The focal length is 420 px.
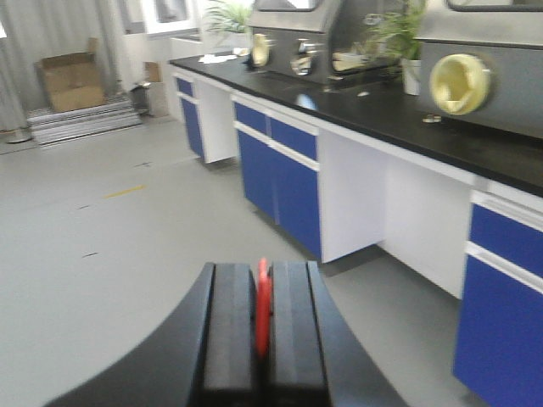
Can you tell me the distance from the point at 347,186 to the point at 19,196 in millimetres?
2340

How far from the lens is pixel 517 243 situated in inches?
35.71

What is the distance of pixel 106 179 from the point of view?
3.032 m

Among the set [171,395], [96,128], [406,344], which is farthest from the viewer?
[96,128]

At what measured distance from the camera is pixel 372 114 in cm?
132.7

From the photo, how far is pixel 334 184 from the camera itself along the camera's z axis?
1.626 meters

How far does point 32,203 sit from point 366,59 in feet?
7.500

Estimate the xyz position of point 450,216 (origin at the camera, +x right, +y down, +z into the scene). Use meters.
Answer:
(0.680, 0.115, 1.512)

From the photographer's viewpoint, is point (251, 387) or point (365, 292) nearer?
point (251, 387)

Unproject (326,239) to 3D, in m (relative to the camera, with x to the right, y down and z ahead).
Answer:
(0.265, 0.226, 1.717)

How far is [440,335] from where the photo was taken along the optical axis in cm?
146.9

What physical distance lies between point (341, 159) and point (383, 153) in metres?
0.208

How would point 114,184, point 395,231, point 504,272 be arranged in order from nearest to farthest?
point 504,272 < point 395,231 < point 114,184

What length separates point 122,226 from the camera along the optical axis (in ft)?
7.747

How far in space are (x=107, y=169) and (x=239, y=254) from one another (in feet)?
5.498

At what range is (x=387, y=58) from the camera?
5.605 ft

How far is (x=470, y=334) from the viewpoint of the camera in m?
1.111

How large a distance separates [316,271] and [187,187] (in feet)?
8.862

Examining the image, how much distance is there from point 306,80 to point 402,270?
92.7 centimetres

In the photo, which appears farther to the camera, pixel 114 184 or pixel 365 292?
pixel 114 184

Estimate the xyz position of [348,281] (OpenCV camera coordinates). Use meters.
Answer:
(0.367, 0.409, 1.774)

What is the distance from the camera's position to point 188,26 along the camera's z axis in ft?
9.798

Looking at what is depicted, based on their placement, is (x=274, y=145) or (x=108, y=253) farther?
(x=108, y=253)
